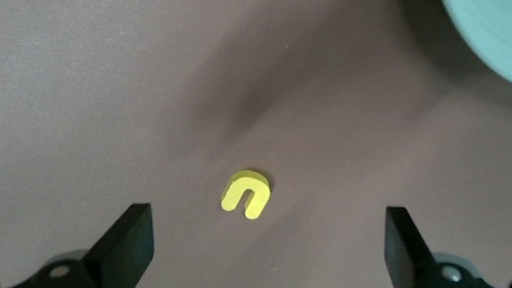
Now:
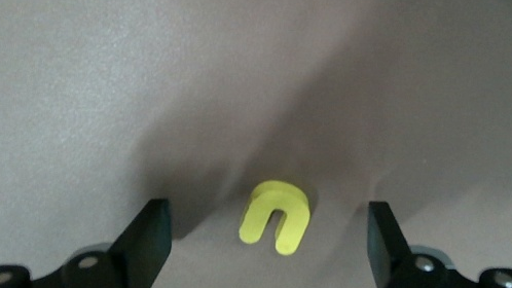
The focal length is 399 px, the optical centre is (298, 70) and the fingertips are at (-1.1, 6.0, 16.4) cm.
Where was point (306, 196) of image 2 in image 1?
[268, 181]
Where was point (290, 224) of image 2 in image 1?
[256, 199]
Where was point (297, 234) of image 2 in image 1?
[260, 205]
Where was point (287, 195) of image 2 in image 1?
[255, 180]
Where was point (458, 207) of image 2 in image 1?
[368, 191]
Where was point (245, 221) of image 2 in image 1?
[226, 196]
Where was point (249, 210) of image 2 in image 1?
[229, 189]
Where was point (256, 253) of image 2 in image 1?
[231, 218]
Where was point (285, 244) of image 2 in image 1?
[251, 212]
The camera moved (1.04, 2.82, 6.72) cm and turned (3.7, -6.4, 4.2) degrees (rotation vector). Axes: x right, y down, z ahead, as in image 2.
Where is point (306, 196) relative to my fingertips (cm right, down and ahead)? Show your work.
Same point in image 1: (268, 181)
Lens distortion: small
With the camera's turn undone = (268, 181) rotated by (-3.7, 6.4, -4.2) degrees = (322, 209)
Shift in x = 322 − 306 = 16 px
Pixels from centre = 322 − 298 = 24 px
Depth = (focal length × move right − pixels from centre × move ahead) / shift = (399 × 1.04 − 24 × 6.72) / 16 = (414.96 − 161.28) / 16 = 253.68 / 16 = 15.9 cm
Right of the camera = (x − centre x) × depth / focal length = (306 − 298) × 15.9 / 399 = 0.3 cm
Down from the camera = (y − centre y) × depth / focal length = (196 − 70) × 15.9 / 399 = 5.0 cm
Offset = (right, down, depth) − fingertips = (0.3, 5.0, 15.9) − (-1.1, 6.0, 16.4) = (1.4, -1.0, -0.5) cm
Would closing now pinch that exact spot? yes
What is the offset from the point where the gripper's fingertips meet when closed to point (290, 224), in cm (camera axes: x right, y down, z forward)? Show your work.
Same point in image 1: (256, 199)
Lens distortion: small
With the camera's turn undone = (256, 199) rotated by (-3.7, 6.4, -4.2) degrees = (311, 229)
Shift in x = 311 − 290 = 21 px
Pixels from centre = 311 − 298 = 13 px
Depth = (focal length × move right − pixels from centre × move ahead) / shift = (399 × 1.04 − 13 × 6.72) / 21 = (414.96 − 87.36) / 21 = 327.6 / 21 = 15.6 cm
Right of the camera = (x − centre x) × depth / focal length = (290 − 298) × 15.6 / 399 = -0.3 cm
Down from the camera = (y − centre y) × depth / focal length = (224 − 70) × 15.6 / 399 = 6.0 cm
Offset = (right, down, depth) − fingertips = (-0.3, 6.0, 15.6) − (-1.1, 6.0, 16.4) = (0.8, 0.0, -0.8) cm
Would closing now pinch that exact spot? yes
